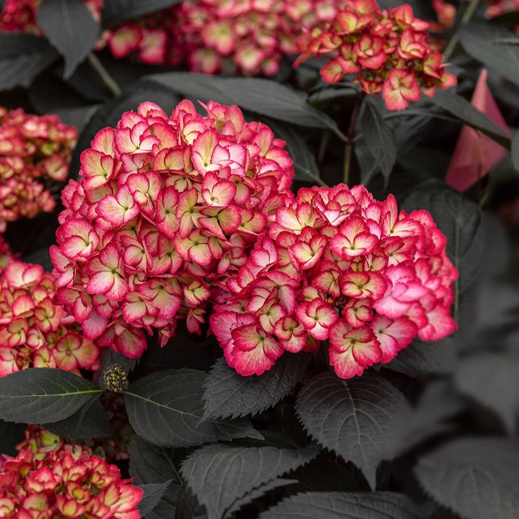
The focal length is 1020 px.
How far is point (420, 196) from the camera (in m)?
0.711
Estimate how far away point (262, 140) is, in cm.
61.8
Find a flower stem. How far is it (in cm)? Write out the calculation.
Location: (351, 137)
Endpoints: (344, 182), (361, 92)
Apparent span = √((361 - 344)² + (182 - 92)²) = 92 px
True span ≈ 6.4 cm
Depth = focal length × true span / apparent span = 1020 × 6.4 / 92 = 71.0 cm
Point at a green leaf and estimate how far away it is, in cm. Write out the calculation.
Location: (249, 96)
Endpoints: (147, 77), (336, 124)
Apparent span = √((336 - 147)² + (124 - 77)²) = 195 px
True span ≈ 13.8 cm
Depth = focal length × true span / apparent span = 1020 × 13.8 / 195 = 72.2 cm
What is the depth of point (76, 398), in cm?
60.7
